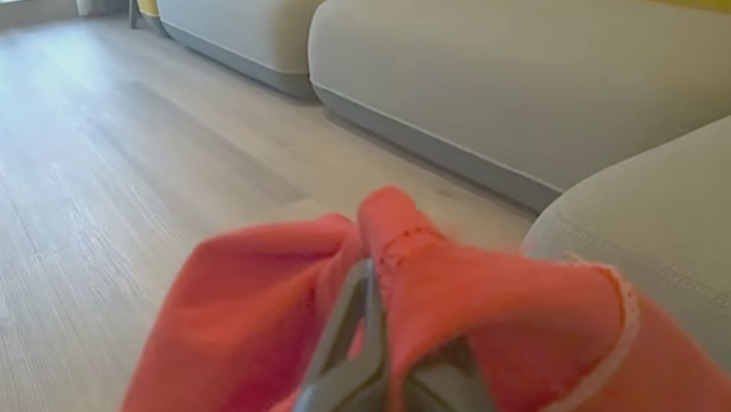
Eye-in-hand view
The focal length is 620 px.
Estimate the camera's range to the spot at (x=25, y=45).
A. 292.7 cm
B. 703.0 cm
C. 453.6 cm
A.
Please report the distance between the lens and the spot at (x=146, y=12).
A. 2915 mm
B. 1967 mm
A.
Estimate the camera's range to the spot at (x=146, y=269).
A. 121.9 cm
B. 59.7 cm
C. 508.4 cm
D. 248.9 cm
A.
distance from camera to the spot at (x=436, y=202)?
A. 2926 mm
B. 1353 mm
B.
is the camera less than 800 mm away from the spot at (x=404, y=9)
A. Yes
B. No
B.
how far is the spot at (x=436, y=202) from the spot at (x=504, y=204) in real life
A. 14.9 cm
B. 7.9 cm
A.
